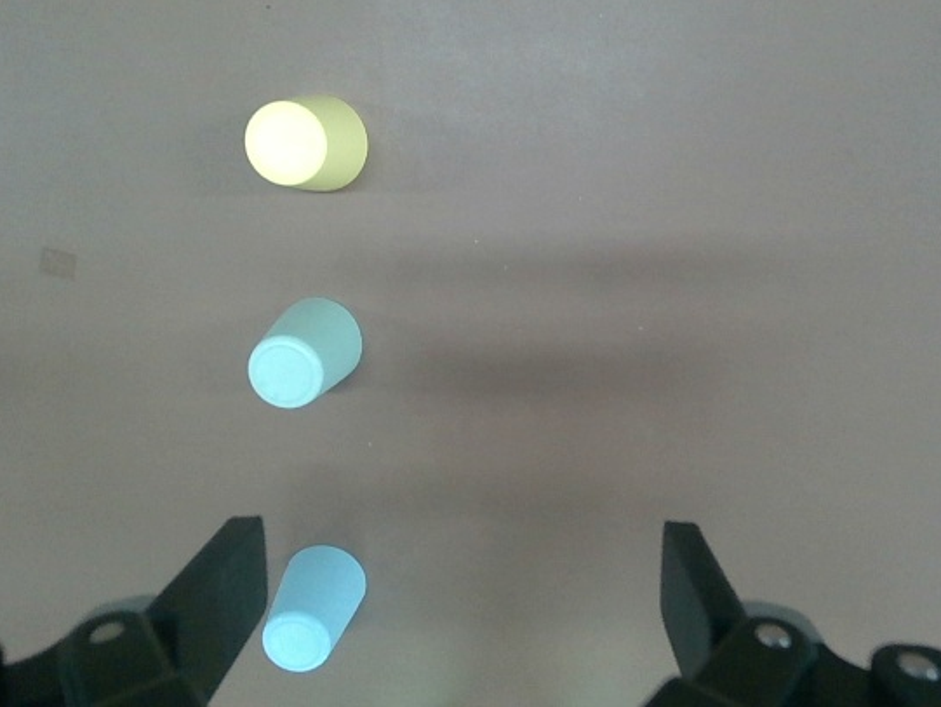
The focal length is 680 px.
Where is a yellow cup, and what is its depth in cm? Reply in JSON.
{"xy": [305, 141], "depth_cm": 45.6}
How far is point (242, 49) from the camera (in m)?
0.523
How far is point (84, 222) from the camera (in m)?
0.555
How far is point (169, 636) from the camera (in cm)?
11.4
